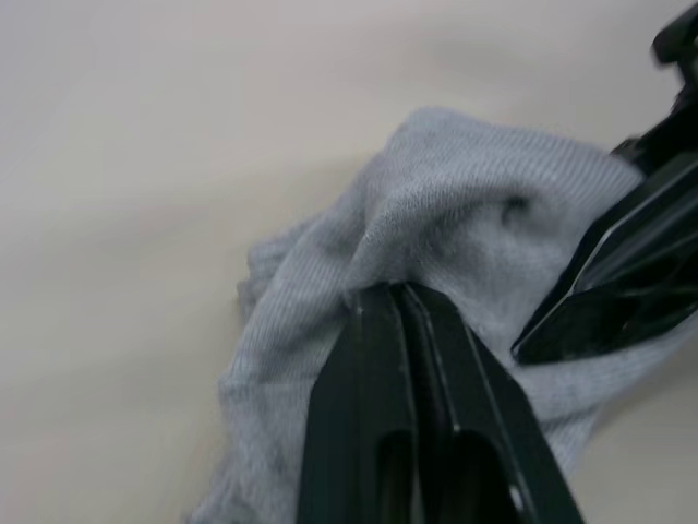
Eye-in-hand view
camera distance: the point at [570, 455] less than the point at [390, 359]? True or false? -> False
camera distance: the point at [584, 147] less than the point at [273, 268]? True or false? -> True
Less than 6.2 cm from the camera: is that where the point at [413, 142] is? True or false? -> False
Does the point at [239, 349] sit beyond the 20 cm mark from the camera? True or false? -> False
how far the point at [390, 359] from the point at [239, 349] -> 3.7 cm
the depth at the point at [623, 386]? -> 9.2 cm
